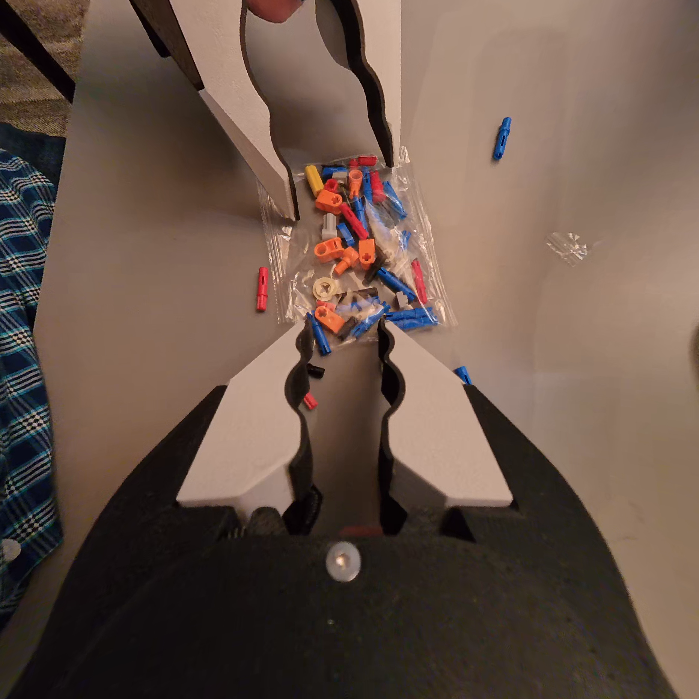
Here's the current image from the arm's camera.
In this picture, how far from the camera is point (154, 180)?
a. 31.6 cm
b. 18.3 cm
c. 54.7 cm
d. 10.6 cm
b
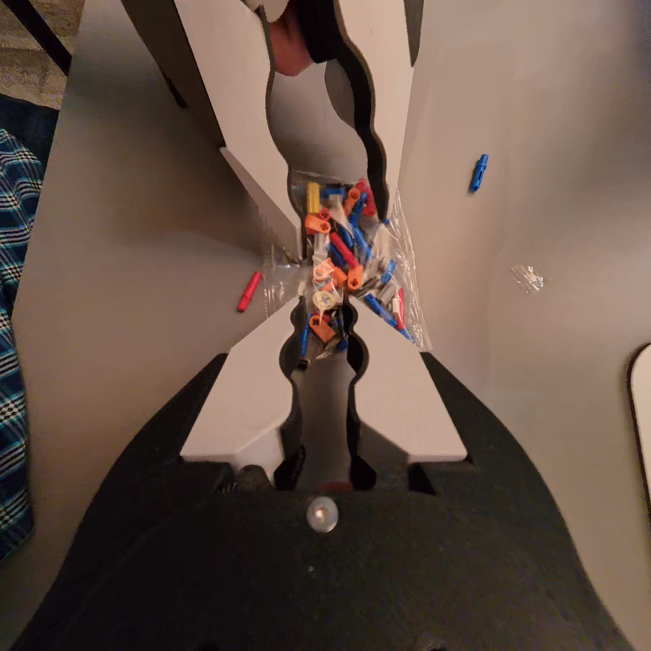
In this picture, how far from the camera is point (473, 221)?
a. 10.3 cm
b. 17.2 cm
b
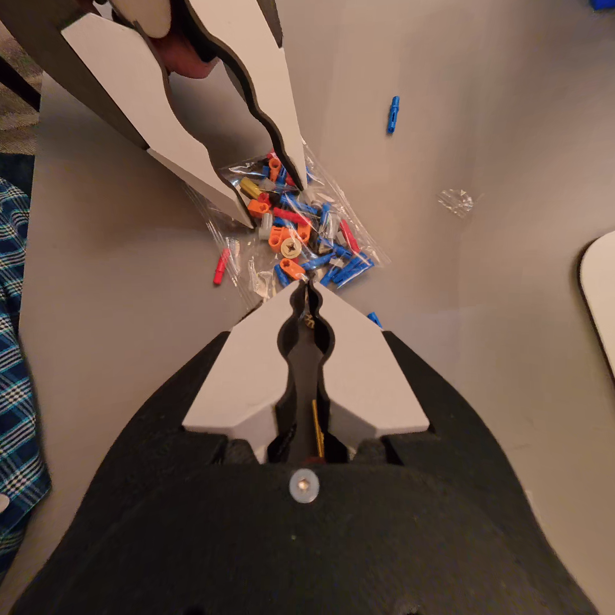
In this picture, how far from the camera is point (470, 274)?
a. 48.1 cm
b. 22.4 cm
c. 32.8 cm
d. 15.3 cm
d
